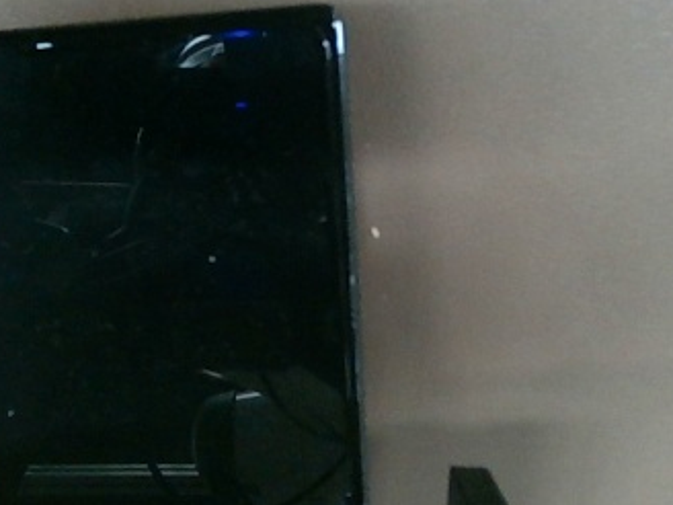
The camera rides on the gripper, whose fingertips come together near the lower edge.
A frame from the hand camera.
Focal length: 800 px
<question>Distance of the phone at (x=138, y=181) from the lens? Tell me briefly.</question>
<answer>Looks like 0.127 m.</answer>
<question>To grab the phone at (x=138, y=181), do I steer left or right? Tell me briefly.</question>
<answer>Left, judging by the image.</answer>
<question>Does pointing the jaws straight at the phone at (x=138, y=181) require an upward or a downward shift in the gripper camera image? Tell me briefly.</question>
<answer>Up.</answer>
